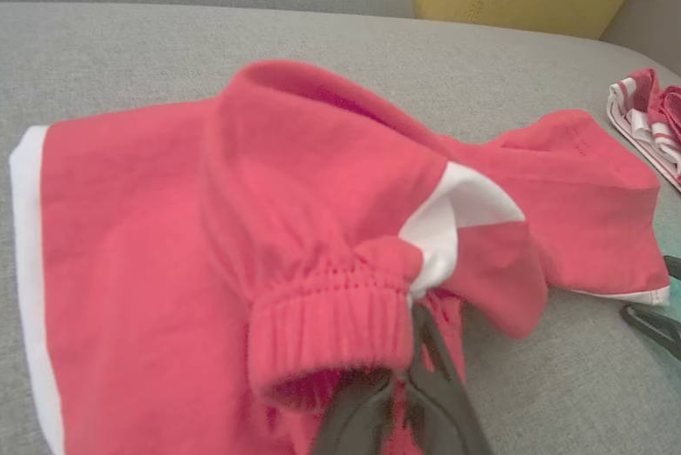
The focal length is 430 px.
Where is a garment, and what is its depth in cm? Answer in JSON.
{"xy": [170, 359], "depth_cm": 12.4}
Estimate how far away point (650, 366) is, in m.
0.22
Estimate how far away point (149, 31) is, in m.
0.26
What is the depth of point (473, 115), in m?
0.29
